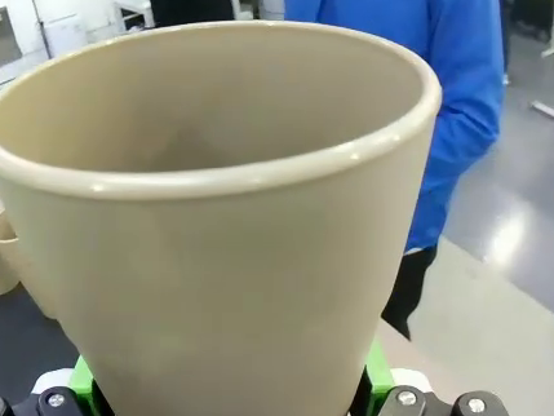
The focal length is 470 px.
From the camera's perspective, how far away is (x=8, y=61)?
3.46 metres

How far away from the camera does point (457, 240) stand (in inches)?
75.81

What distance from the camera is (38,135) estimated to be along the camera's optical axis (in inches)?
3.45

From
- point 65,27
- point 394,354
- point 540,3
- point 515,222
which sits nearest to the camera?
point 394,354

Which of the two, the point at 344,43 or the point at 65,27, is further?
the point at 65,27

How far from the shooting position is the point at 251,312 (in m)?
0.06

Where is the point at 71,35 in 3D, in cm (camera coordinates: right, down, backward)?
(-175.4, -150.3, -360.2)

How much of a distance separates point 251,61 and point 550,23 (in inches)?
211.75

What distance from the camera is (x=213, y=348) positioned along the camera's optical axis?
0.07 meters

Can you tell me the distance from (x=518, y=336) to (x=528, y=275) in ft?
1.08

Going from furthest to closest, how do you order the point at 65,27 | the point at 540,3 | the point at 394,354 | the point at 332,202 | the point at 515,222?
the point at 540,3 → the point at 65,27 → the point at 515,222 → the point at 394,354 → the point at 332,202

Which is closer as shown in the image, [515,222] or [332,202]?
[332,202]

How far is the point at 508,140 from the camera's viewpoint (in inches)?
99.82

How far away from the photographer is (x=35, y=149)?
0.09 meters

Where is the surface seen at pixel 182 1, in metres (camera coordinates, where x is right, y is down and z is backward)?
(-0.442, -1.002, -2.096)

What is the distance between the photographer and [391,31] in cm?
61.4

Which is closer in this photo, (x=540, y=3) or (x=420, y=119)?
(x=420, y=119)

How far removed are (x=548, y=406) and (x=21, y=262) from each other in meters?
1.53

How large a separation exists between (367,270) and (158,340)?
3.4cm

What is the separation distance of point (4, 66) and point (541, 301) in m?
4.17

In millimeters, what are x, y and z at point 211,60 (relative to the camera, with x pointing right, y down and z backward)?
(-16, -36, -109)

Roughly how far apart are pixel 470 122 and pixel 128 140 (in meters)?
0.60

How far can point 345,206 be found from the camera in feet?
0.20
